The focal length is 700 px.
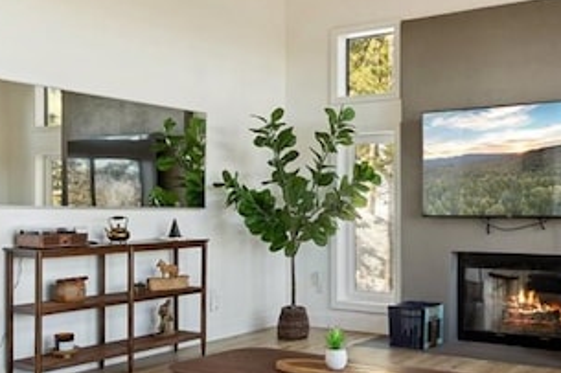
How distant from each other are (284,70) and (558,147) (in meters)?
3.02

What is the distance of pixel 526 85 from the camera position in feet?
18.6

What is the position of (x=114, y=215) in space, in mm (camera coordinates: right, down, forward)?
(-1275, 231, 5606)

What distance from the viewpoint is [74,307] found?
4.96m

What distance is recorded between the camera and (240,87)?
6779 millimetres

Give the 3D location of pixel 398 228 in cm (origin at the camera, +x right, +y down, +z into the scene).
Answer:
(111, 40, 648)

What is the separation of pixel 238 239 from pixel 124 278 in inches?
53.1

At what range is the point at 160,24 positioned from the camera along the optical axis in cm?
605

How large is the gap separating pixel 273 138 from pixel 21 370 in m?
2.98

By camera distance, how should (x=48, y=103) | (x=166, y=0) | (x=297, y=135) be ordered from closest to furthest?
(x=48, y=103) < (x=166, y=0) < (x=297, y=135)

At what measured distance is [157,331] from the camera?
5.91 meters

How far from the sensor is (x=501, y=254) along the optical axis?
5800mm

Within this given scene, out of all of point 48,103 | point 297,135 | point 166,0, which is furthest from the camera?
point 297,135

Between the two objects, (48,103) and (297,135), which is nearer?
(48,103)

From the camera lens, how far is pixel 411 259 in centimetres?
631

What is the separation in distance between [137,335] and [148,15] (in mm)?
2634

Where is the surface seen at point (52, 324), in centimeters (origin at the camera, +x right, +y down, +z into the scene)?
(-162, 99, 520)

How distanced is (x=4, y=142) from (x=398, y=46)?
351cm

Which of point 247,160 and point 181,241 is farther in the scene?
point 247,160

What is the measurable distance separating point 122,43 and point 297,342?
9.72 feet

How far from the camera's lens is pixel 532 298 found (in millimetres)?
5691

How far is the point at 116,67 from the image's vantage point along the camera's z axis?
5.67 meters
